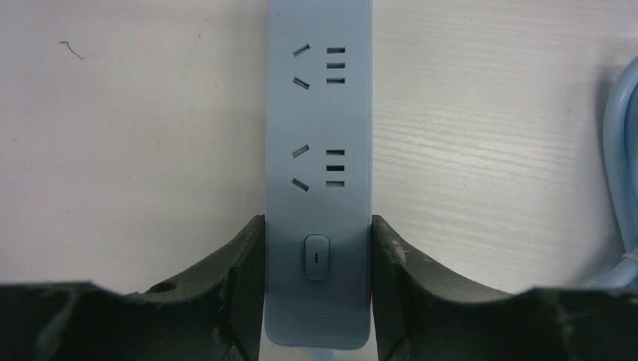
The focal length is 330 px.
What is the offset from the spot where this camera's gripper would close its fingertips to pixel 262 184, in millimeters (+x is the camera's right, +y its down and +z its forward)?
(-28, -17, 12)

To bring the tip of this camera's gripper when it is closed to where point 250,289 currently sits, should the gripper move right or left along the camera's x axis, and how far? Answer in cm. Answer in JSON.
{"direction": "left", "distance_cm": 2.1}

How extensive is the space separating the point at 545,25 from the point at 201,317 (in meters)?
0.18

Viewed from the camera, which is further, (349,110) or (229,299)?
(349,110)

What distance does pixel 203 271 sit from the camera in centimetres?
8.5

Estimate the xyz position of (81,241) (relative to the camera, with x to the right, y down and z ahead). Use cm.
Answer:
(-12.8, 3.2, 17.0)

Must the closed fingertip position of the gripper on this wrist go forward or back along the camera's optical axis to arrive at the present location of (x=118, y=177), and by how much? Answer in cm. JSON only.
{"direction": "forward", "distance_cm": 2.0}

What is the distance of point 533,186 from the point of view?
150 mm

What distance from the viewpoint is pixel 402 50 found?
15.6 cm

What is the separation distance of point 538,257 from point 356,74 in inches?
4.63

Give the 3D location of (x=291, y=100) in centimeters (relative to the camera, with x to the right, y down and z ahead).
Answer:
(-1.3, -3.3, 13.3)

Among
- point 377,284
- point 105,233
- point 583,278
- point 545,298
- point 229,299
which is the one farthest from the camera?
point 105,233

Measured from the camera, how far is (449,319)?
0.05 m

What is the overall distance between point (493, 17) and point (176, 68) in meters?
0.16

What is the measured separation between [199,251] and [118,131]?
77 mm

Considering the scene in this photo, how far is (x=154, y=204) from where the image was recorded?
16.7 cm

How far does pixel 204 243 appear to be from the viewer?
16.4cm

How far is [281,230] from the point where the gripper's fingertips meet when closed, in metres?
0.02

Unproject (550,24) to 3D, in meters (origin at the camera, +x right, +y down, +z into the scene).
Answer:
(0.106, -0.073, 0.150)

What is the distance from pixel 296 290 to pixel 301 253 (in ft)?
0.05

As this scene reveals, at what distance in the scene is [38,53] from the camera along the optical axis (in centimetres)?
17.5

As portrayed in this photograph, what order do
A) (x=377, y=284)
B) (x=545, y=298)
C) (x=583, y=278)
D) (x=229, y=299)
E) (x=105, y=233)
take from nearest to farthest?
(x=545, y=298)
(x=229, y=299)
(x=377, y=284)
(x=583, y=278)
(x=105, y=233)

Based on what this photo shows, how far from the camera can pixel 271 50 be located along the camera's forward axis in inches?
5.27

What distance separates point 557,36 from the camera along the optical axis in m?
0.15

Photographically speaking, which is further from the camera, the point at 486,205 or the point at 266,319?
the point at 486,205

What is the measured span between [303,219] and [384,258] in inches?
1.54

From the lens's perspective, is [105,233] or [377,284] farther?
[105,233]
